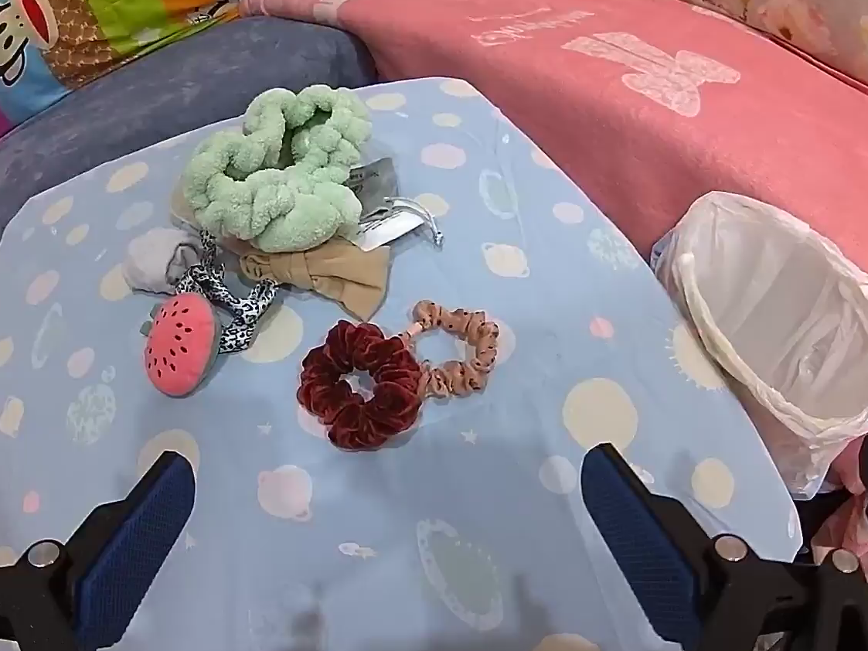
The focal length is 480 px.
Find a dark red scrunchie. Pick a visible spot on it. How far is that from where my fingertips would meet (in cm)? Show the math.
Where the fingertips would meet: pixel (383, 435), depth ≈ 13.1 cm
Dark red scrunchie: pixel (359, 421), depth ≈ 27.3 cm
Ahead = object depth − fingertip depth = 27.3 − 13.1 = 14.2 cm
Right of the fingertips ≈ -1.4 cm
Down from the fingertips ≈ 3.0 cm
Total distance = √(ahead² + right² + down²) = √(14.2² + (-1.4)² + 3.0²) = 14.6 cm
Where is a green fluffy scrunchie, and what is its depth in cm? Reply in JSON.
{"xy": [264, 184], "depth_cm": 30.4}
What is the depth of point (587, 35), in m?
0.588
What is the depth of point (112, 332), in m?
0.362
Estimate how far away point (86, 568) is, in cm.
6.2
